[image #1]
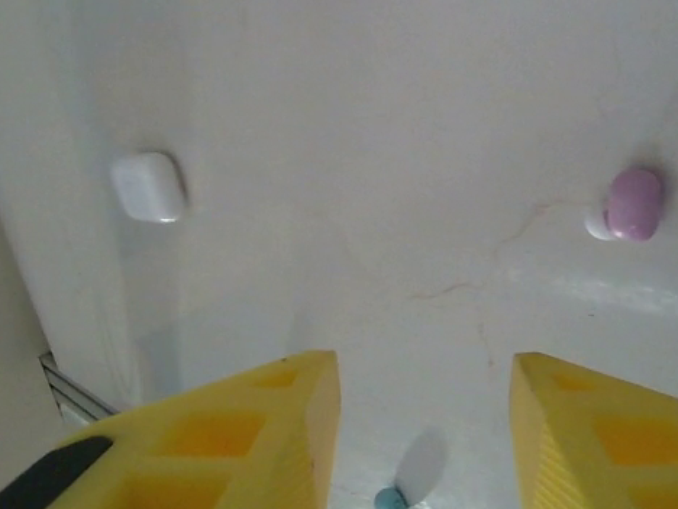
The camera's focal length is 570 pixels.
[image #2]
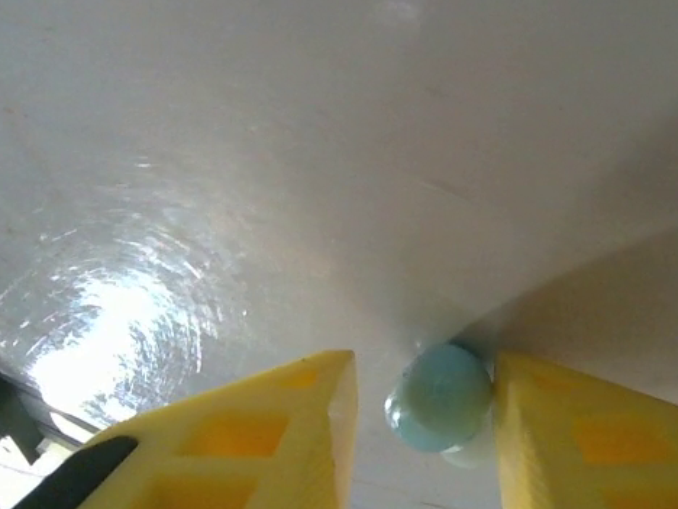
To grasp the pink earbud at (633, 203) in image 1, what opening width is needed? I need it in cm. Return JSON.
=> {"answer_cm": 1.7}
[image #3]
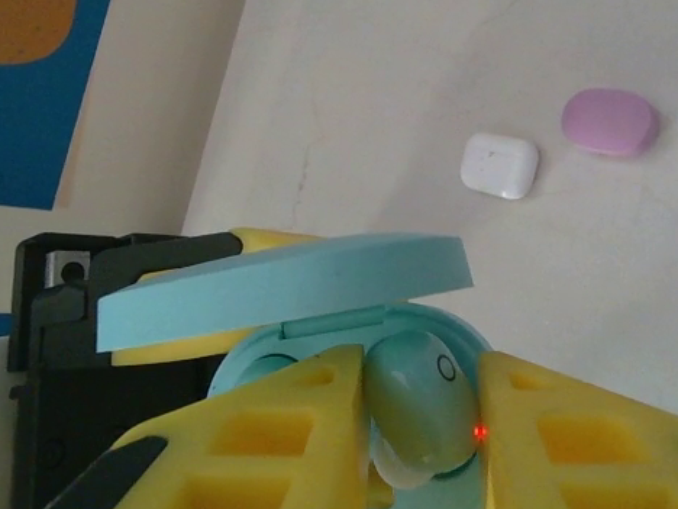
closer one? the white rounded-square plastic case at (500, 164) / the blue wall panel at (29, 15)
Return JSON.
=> {"answer": "white rounded-square plastic case"}
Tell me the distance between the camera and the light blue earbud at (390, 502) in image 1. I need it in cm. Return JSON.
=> {"answer_cm": 30.1}
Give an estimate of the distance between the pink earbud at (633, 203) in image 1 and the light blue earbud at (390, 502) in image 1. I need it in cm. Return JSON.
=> {"answer_cm": 23.0}
